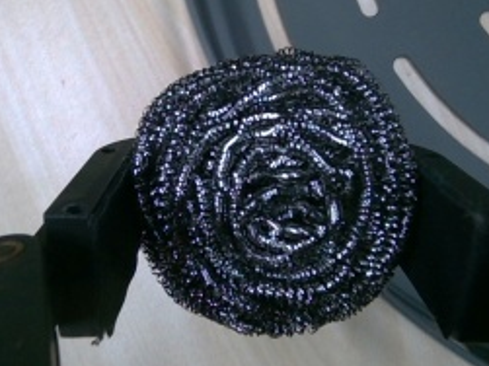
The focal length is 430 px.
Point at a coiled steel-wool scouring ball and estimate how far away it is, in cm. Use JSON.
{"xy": [275, 166], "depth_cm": 6.5}
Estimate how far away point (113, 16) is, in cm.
18.7
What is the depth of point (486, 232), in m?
0.06
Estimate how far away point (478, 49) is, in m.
0.17
